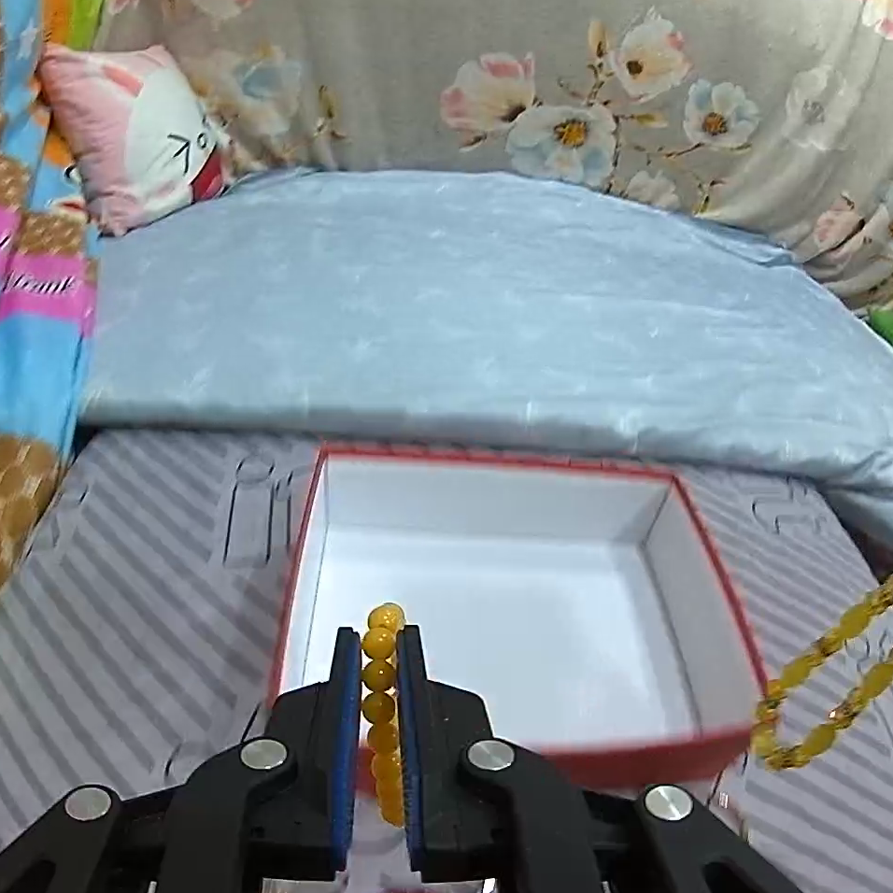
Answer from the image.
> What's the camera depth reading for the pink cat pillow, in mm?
roughly 729 millimeters
